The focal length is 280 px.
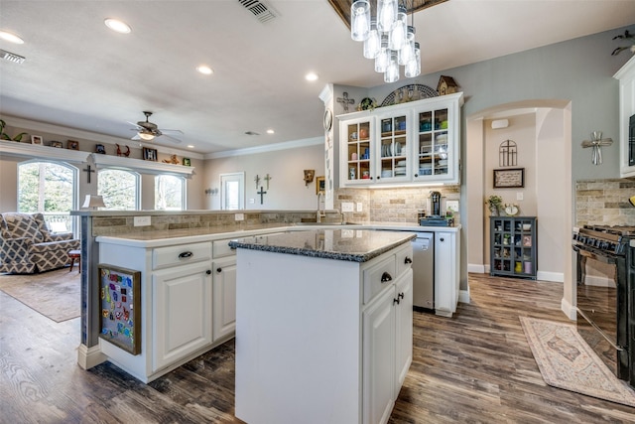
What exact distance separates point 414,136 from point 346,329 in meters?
2.64

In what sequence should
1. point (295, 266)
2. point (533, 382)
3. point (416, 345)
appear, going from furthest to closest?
1. point (416, 345)
2. point (533, 382)
3. point (295, 266)

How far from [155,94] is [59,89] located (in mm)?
1212

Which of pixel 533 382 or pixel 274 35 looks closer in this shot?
pixel 533 382

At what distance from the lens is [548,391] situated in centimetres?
166

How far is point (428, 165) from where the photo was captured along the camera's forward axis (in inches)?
124

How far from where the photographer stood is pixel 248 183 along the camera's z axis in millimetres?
7441

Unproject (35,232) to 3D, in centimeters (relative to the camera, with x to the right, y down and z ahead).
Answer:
(-476, 35, 477)

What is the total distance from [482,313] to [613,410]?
4.54ft

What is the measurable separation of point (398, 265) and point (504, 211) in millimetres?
3898

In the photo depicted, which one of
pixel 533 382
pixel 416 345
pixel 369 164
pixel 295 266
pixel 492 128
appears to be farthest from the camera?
pixel 492 128

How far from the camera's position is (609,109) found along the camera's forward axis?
2504 mm

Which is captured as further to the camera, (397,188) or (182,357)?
(397,188)

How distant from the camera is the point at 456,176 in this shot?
2.96 metres

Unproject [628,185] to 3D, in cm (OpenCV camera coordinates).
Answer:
(269, -23, 244)

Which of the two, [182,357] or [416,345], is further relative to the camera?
[416,345]

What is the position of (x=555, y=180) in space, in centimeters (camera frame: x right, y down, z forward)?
(338, -45, 402)

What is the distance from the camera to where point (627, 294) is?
1.68 m

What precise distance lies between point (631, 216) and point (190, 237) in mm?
3572

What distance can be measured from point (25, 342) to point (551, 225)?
606 cm

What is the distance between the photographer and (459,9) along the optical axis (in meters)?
2.22

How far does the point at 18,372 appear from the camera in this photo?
1.86 m

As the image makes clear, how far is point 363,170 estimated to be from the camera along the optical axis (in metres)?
3.51
